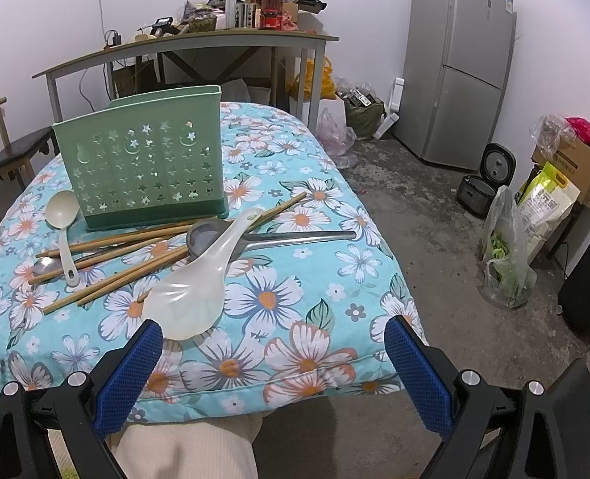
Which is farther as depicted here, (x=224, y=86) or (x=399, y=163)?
(x=399, y=163)

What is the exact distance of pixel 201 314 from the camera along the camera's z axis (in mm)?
202

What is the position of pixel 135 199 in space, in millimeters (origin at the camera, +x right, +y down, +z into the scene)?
(-178, -47, 268)

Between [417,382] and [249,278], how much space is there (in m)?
0.184

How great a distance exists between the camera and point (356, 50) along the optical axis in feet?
5.858

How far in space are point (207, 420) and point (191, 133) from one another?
26.1 cm

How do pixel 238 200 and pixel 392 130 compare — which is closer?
pixel 238 200

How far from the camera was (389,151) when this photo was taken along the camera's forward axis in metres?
1.911

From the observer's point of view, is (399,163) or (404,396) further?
(399,163)

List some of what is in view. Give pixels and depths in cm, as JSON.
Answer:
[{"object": "green perforated utensil holder", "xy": [145, 170], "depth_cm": 25.1}, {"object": "white rice paddle", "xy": [194, 295], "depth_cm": 21.7}, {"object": "floral-covered table", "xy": [310, 308], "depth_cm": 23.0}, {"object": "fridge", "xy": [462, 58], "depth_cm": 126.1}, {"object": "cream ladle", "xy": [63, 214], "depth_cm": 27.0}]

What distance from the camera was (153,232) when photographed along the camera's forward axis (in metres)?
0.267

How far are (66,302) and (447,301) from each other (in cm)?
105.8

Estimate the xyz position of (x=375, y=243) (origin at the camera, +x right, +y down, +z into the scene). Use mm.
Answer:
(90, 4, 300)

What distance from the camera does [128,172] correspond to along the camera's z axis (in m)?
0.246

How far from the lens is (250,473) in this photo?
16.3 centimetres

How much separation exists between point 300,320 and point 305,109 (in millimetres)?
1575

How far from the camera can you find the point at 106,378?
60 millimetres

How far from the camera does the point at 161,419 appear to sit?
0.526 feet
